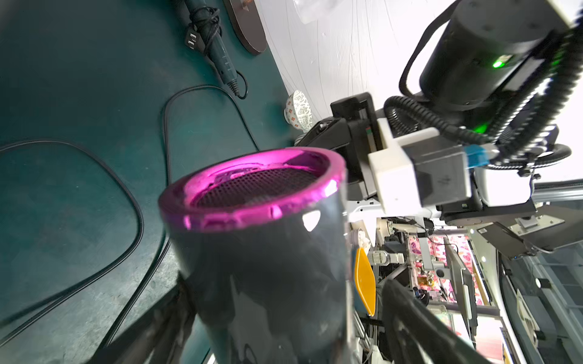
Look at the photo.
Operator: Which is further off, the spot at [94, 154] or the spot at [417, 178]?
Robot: The spot at [94, 154]
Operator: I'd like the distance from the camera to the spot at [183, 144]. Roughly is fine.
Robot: 33 cm
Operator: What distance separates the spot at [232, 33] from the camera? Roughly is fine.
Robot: 49 cm
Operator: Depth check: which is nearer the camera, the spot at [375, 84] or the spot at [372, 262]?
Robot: The spot at [375, 84]
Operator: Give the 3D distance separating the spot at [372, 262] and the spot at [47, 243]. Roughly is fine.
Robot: 106 cm
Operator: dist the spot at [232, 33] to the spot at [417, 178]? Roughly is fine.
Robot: 53 cm
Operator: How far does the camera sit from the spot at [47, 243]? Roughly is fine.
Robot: 20 cm
